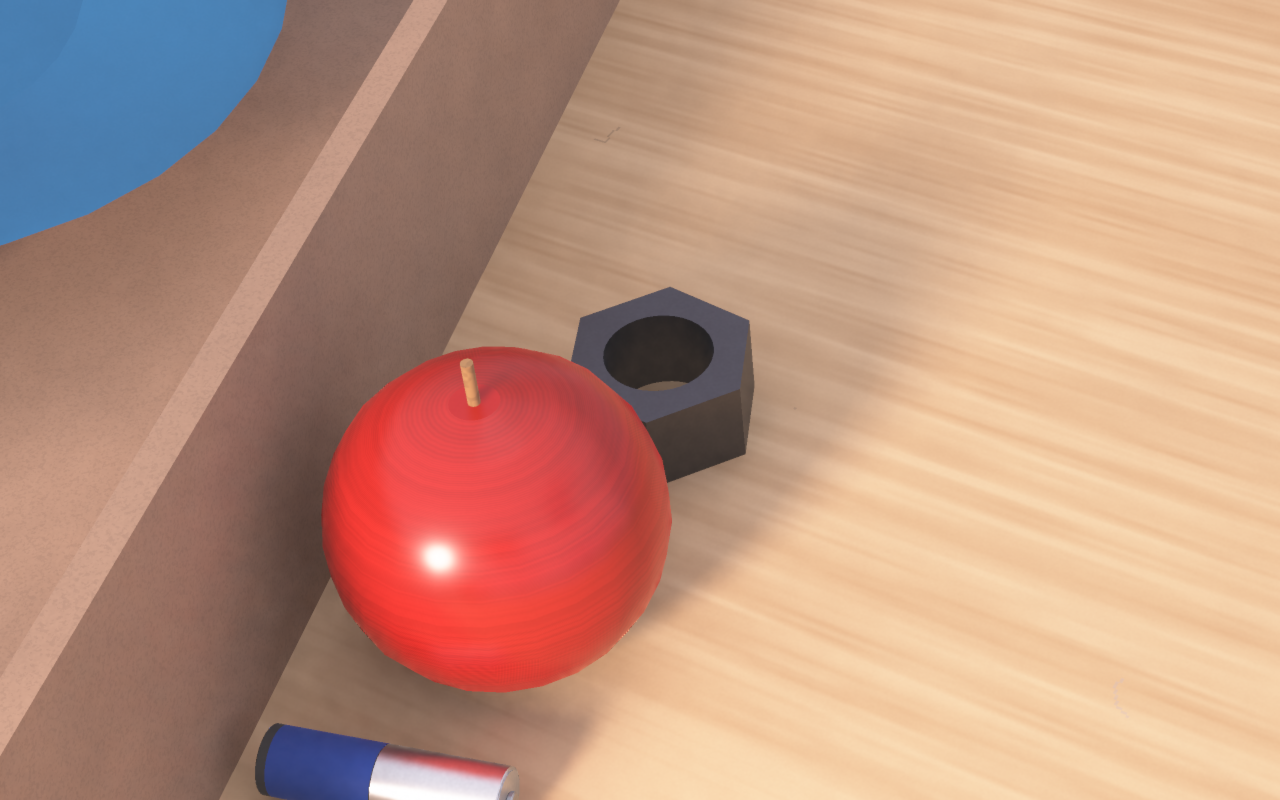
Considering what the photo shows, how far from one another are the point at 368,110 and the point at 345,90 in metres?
0.134

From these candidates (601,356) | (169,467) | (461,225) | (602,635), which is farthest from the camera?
(461,225)

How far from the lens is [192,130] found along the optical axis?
54.5 cm

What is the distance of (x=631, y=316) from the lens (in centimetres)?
51.4

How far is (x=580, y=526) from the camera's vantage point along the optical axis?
427 mm

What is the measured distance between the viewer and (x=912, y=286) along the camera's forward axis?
544 mm

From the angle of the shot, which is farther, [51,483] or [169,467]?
[51,483]

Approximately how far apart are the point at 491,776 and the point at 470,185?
0.167 meters

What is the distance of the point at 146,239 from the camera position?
579 mm

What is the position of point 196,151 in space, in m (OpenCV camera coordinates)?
(-0.118, -0.066, 0.605)

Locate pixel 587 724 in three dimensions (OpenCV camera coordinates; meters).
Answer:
(-0.011, 0.065, 0.457)

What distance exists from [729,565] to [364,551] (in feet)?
0.292

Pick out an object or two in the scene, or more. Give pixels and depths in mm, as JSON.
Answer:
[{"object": "nut", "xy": [677, 354], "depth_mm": 521}]

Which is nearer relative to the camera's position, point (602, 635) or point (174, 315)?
point (602, 635)

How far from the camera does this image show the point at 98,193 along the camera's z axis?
52.5 cm

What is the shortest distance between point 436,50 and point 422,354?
70mm

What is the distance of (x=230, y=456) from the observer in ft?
1.434

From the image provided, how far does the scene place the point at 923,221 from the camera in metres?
0.561
